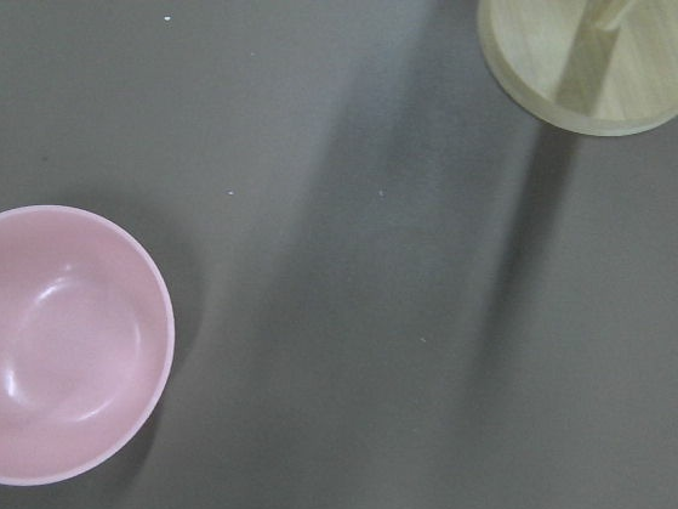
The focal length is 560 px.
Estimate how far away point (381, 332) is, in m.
0.33
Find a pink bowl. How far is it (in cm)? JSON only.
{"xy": [38, 321], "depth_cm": 32.4}
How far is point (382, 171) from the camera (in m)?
0.34
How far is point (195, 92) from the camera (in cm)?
35.8
